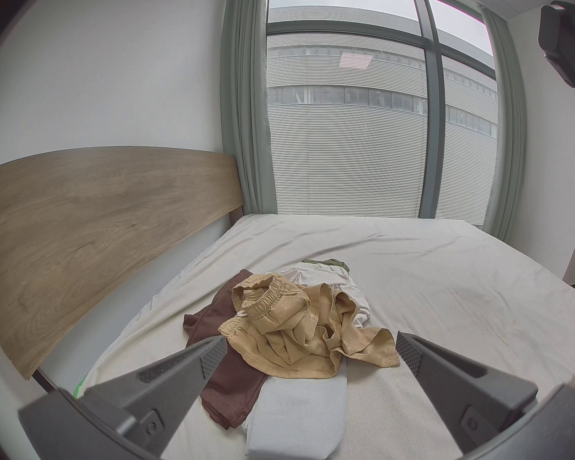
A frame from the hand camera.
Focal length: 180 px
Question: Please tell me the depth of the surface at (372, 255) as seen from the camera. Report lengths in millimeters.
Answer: I'd estimate 718 mm.

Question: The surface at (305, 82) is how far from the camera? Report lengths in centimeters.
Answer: Its depth is about 124.9 cm.

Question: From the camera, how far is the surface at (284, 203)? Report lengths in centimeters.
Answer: About 153.7 cm.

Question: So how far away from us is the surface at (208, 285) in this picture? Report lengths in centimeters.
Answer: It's 57.6 cm away.

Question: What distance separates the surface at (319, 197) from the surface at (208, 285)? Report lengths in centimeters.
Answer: The distance is about 115.5 cm.

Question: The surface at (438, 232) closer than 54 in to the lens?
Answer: Yes.

